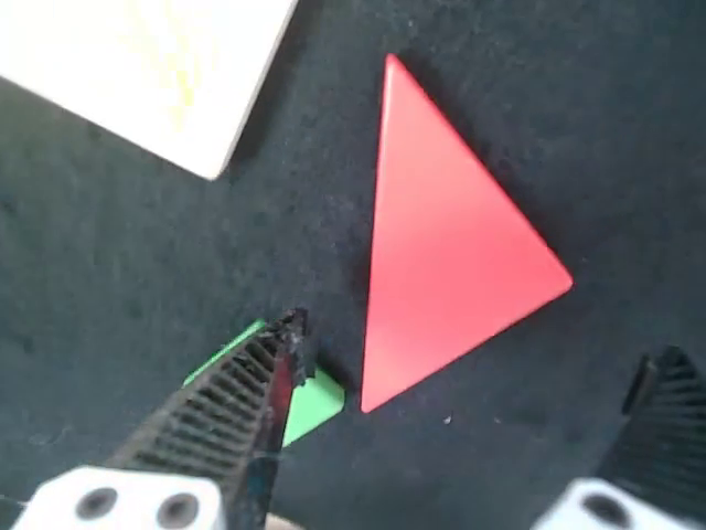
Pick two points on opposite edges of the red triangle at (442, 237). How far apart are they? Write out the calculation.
Real span ≈ 4.0 cm
Opposite edges: (372, 233), (547, 245)
Span in the image = √((547 − 372)² + (245 − 233)²) = 175 px
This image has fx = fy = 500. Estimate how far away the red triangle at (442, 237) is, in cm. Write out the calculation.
Distance = focal length × real span / span in the image = 500 × 4.0 / 175 = 11.4 cm
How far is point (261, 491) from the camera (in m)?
0.091
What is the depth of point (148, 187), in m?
0.125
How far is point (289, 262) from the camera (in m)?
0.133
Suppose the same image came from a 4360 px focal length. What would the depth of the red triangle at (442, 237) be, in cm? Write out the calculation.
Distance = focal length × real span / span in the image = 4360 × 4.0 / 175 = 99.7 cm
